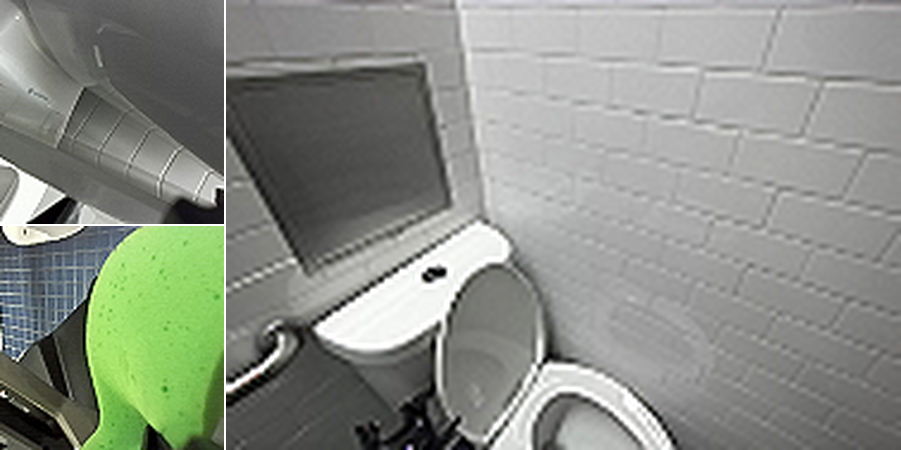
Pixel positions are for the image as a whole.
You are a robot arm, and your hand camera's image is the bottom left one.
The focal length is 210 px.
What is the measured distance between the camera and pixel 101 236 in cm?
67.0

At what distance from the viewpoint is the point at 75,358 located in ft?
1.572

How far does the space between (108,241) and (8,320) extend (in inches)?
27.01

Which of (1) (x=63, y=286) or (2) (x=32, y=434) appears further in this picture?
(1) (x=63, y=286)

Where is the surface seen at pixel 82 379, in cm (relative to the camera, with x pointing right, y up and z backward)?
(-6.4, -9.2, -46.5)

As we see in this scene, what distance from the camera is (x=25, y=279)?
3.104ft

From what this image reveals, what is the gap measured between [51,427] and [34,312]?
0.749m

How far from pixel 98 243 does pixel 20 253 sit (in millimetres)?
441

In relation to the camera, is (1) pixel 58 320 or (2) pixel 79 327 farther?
(1) pixel 58 320

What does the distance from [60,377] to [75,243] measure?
0.488 m

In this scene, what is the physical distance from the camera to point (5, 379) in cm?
26.1

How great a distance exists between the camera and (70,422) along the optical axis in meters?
0.276

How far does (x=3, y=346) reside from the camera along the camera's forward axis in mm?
1139

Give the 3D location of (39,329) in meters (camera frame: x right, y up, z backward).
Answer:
(-0.315, 0.036, -0.941)

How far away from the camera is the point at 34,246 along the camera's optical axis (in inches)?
34.42

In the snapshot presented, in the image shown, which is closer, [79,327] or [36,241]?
[79,327]

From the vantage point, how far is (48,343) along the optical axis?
1.693 ft
